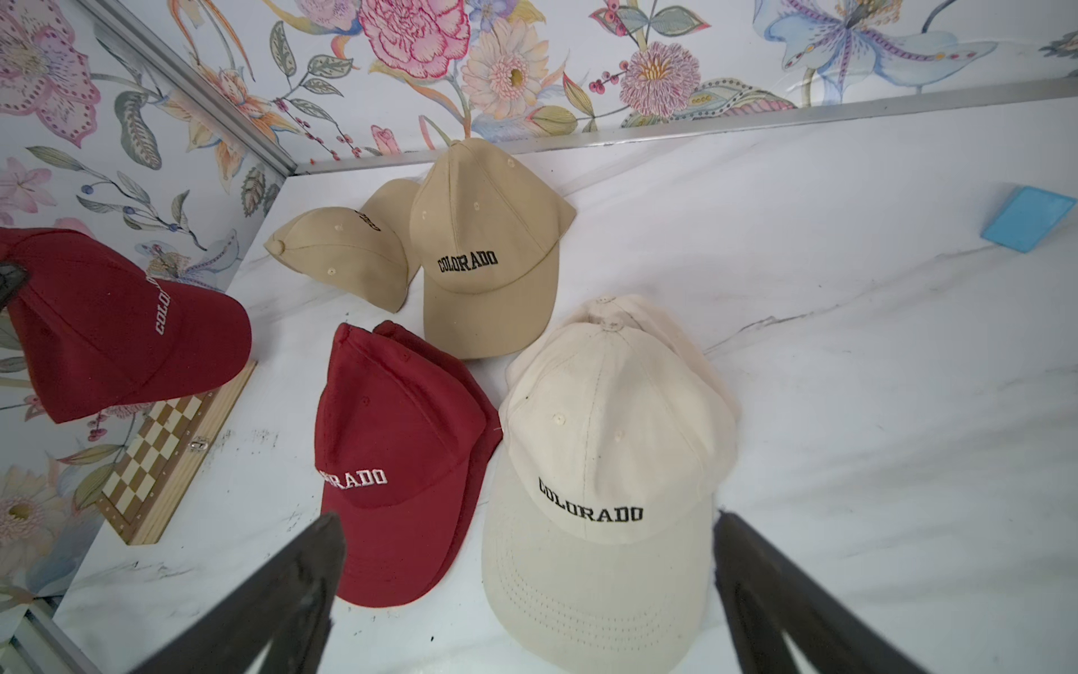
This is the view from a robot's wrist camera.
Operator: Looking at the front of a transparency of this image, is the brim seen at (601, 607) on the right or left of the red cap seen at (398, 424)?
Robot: right
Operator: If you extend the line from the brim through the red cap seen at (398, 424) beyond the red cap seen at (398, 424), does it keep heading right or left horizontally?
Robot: left
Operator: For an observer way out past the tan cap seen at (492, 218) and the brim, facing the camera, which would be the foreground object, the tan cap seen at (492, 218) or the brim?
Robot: the tan cap
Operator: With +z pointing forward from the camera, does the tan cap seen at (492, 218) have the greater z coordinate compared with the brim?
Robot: yes
